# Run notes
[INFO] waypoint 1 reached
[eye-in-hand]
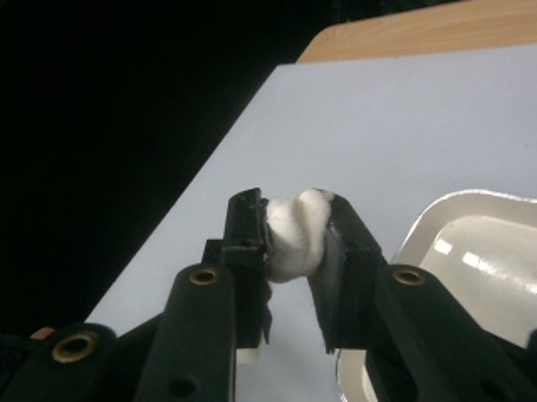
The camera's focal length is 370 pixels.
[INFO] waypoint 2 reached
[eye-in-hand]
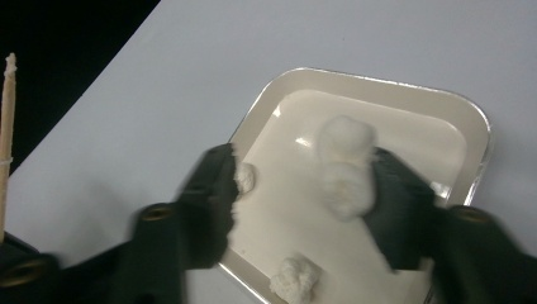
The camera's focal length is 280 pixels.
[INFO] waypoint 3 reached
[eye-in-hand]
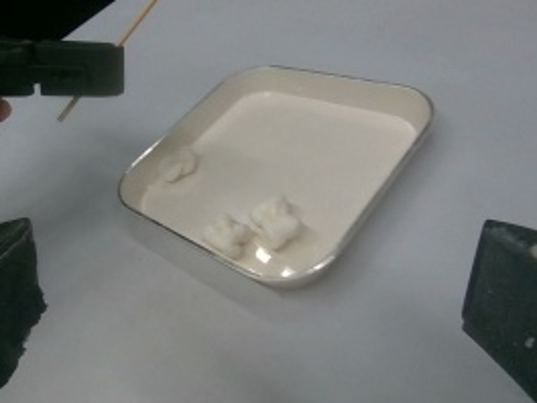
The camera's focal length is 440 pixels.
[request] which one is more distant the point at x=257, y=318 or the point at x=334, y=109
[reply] The point at x=334, y=109
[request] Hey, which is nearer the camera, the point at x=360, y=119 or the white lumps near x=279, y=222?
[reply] The white lumps near x=279, y=222
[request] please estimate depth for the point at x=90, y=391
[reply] 19.8 centimetres
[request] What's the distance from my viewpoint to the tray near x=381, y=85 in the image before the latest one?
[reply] 17.8 centimetres
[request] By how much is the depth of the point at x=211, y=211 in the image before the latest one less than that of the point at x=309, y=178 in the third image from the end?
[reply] 28.2 centimetres
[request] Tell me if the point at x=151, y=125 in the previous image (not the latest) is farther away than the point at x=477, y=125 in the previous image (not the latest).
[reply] Yes
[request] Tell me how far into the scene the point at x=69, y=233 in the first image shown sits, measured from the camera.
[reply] 89.5 centimetres
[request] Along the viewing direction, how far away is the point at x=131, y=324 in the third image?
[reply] 22.0 centimetres
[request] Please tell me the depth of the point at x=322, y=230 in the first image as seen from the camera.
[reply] 9.0 centimetres
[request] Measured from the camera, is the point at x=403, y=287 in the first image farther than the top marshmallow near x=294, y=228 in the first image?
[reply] No
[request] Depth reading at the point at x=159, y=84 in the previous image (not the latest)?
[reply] 33.0 centimetres
